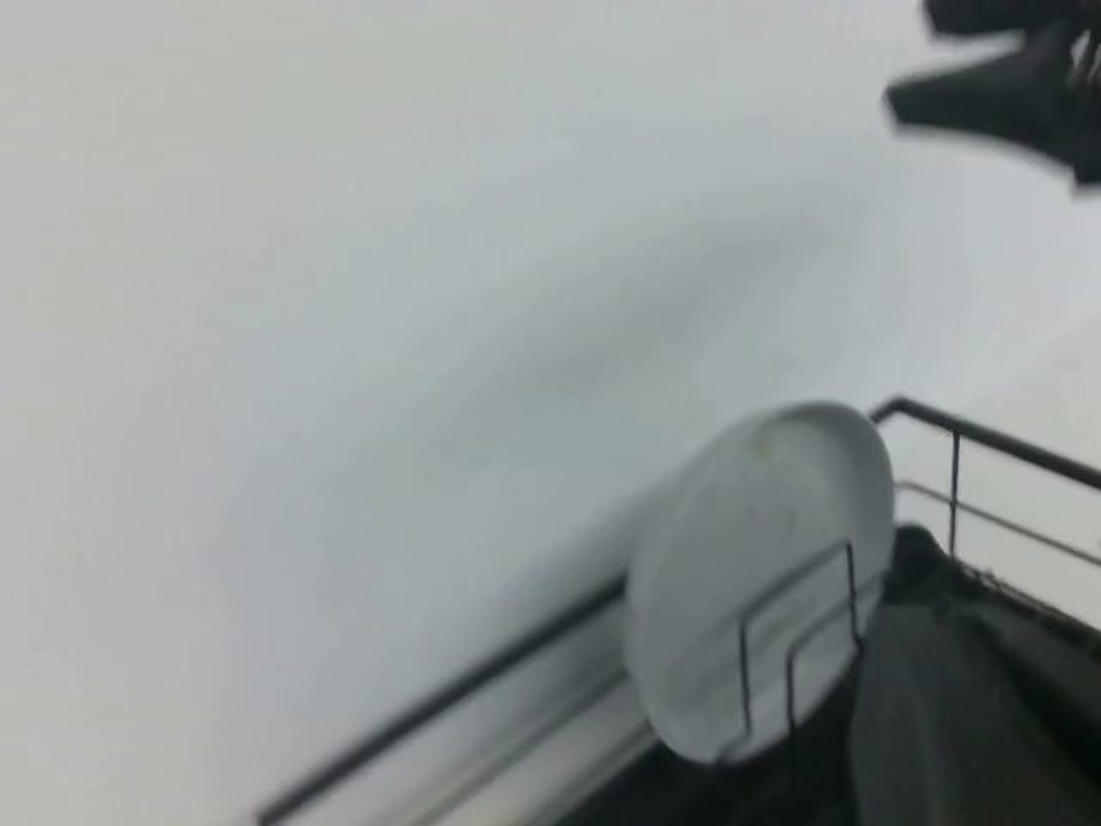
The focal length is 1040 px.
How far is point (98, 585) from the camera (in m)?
0.412
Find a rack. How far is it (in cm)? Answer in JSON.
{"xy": [372, 747], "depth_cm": 52.4}
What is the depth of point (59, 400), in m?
0.380
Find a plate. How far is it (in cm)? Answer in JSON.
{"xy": [793, 486], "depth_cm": 51.8}
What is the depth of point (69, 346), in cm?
37.6
